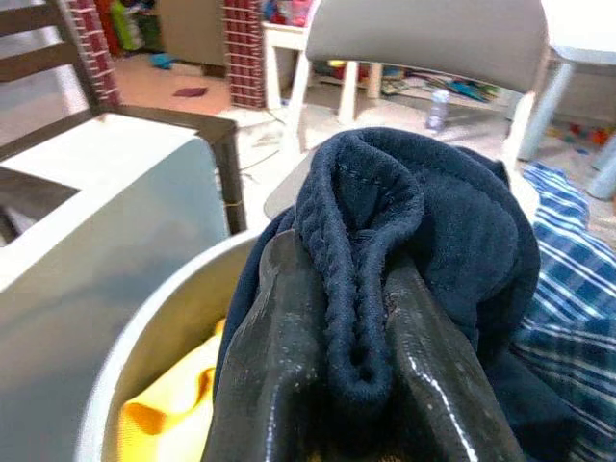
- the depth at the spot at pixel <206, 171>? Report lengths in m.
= 0.399
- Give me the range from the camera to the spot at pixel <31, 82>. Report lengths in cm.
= 88.3
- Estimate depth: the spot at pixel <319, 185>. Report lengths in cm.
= 8.2
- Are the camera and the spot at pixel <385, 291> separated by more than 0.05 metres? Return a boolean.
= True
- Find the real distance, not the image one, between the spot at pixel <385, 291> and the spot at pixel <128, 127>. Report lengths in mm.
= 907
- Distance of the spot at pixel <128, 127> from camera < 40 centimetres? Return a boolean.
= False
